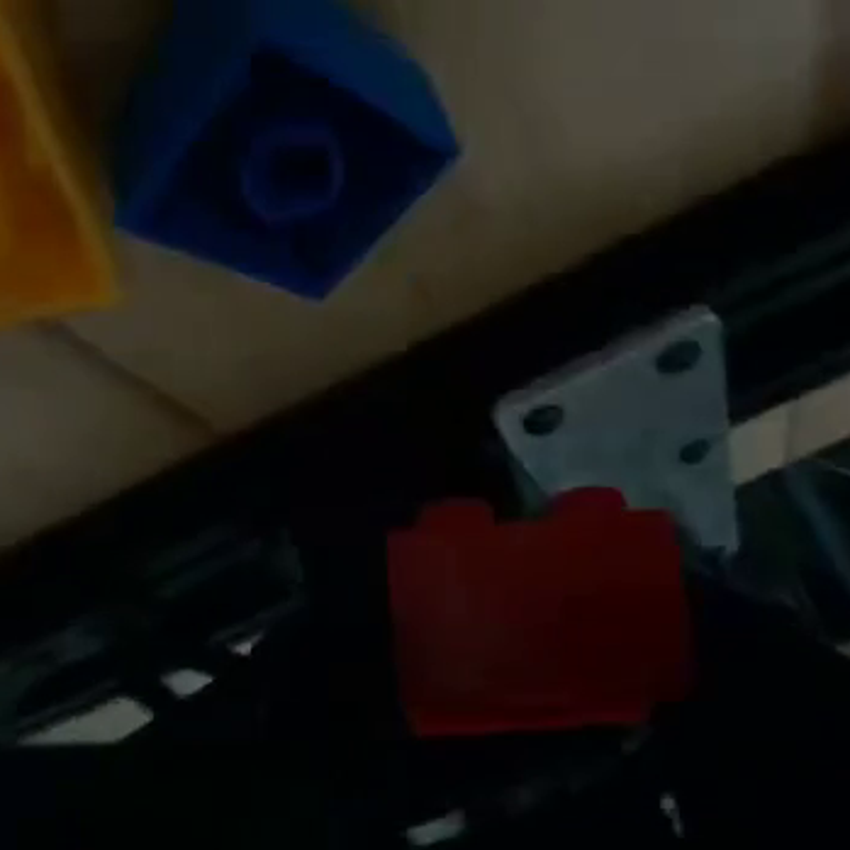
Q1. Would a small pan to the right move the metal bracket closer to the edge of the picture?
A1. No.

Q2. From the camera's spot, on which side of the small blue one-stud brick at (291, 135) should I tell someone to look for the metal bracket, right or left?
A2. Right.

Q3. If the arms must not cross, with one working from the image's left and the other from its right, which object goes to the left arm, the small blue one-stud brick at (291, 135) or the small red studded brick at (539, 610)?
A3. The small blue one-stud brick.

